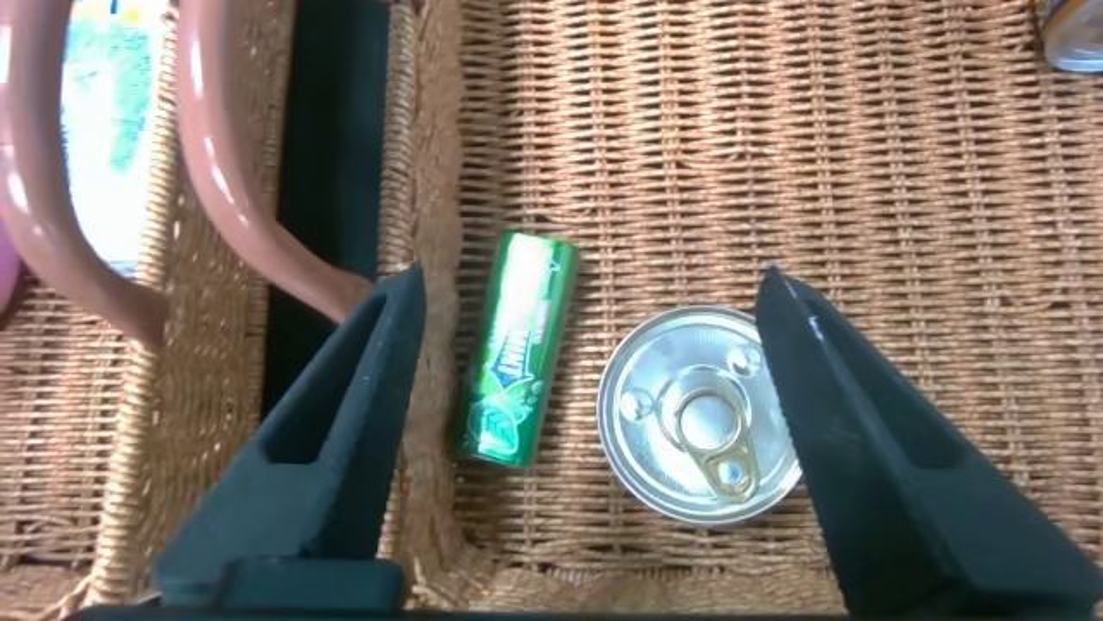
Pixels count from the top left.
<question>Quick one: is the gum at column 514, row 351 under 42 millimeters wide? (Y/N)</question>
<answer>Y</answer>
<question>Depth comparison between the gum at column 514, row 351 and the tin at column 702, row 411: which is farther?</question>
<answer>the gum</answer>
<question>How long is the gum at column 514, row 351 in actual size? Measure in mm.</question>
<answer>83 millimeters</answer>
